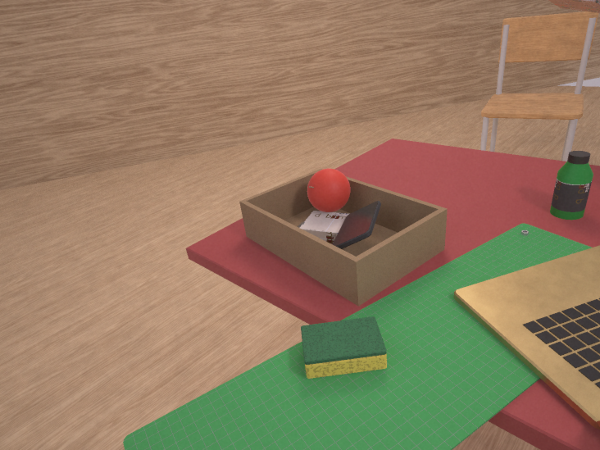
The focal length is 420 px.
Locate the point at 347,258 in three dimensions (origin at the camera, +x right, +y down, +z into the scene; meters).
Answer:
(0.064, 0.046, 0.563)

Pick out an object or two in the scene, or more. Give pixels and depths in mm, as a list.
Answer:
- bottle [572,187]: 700 mm
- phone [357,225]: 658 mm
- sponge [343,347]: 476 mm

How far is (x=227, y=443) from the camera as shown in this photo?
16.41 inches

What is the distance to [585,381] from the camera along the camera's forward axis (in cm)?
42.4

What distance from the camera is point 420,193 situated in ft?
2.902

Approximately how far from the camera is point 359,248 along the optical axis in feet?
2.337

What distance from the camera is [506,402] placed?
1.397ft

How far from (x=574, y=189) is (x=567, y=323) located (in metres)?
0.304

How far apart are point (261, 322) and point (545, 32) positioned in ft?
6.748

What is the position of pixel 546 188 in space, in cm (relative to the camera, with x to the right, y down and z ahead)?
(49.0, -7.2, 83.7)

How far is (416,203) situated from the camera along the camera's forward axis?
2.248 ft

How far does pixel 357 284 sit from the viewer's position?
568mm

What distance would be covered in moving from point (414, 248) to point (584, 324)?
227mm

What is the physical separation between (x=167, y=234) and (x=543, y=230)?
2005 millimetres

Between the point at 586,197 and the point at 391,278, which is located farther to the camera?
the point at 586,197

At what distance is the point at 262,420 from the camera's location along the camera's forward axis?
0.437 m

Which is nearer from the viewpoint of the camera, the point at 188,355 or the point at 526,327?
the point at 526,327

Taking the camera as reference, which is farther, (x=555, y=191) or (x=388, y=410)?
(x=555, y=191)
